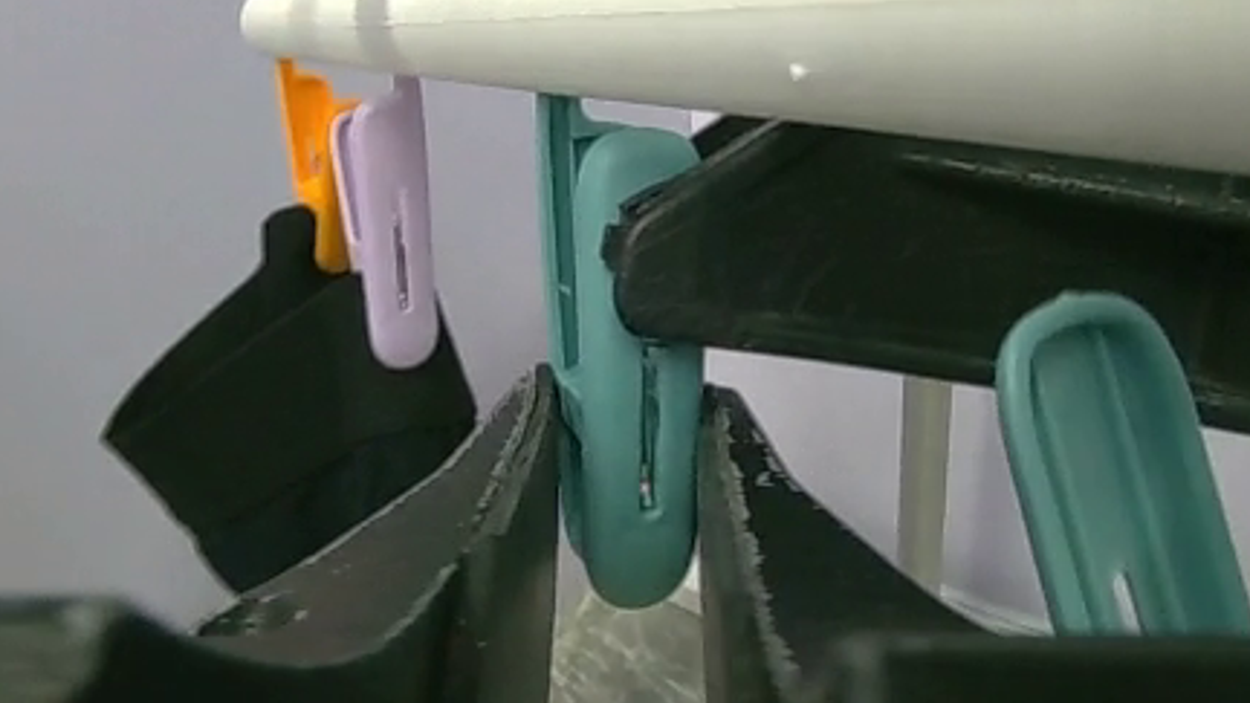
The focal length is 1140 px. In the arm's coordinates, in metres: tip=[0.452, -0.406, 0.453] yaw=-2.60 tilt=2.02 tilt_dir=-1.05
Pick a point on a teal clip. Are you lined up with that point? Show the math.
Teal clip: pixel (632, 389)
Going straight down, the gripper lands at: (636, 407)
Gap right in the picture ≈ 0.001 m
Gap up in the picture ≈ -0.014 m
Picture right, in the arm's axes = (cos(yaw), sin(yaw)) = (cos(-2.60), sin(-2.60)) = (-0.857, -0.516)
Picture up, in the arm's axes = (-sin(yaw), cos(yaw)) = (0.516, -0.857)
Move = gap right * picture right + gap up * picture up = 0.001 * (-0.857, -0.516) + (-0.014) * (0.516, -0.857) = (-0.008, 0.011) m
New position = tip + move = (0.452, -0.406) + (-0.008, 0.011) = (0.444, -0.395) m
Distance to move = sqrt((-0.008)^2 + 0.011^2) = 0.014 m
Lined up (within 0.02 m)? 0.014 < 0.02, so yes
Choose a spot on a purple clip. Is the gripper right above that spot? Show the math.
Purple clip: pixel (380, 143)
Going straight down, the gripper lands at: (636, 407)
Gap right in the picture ≈ -0.061 m
Gap up in the picture ≈ 0.103 m
Picture right, in the arm's axes = (cos(yaw), sin(yaw)) = (cos(-2.60), sin(-2.60)) = (-0.857, -0.516)
Picture up, in the arm's axes = (-sin(yaw), cos(yaw)) = (0.516, -0.857)
Move = gap right * picture right + gap up * picture up = -0.061 * (-0.857, -0.516) + 0.103 * (0.516, -0.857) = (0.105, -0.057) m
New position = tip + move = (0.452, -0.406) + (0.105, -0.057) = (0.557, -0.463) m
Distance to move = sqrt(0.105^2 + (-0.057)^2) = 0.119 m
Lined up (within 0.02 m)? 0.119 >= 0.02, so no
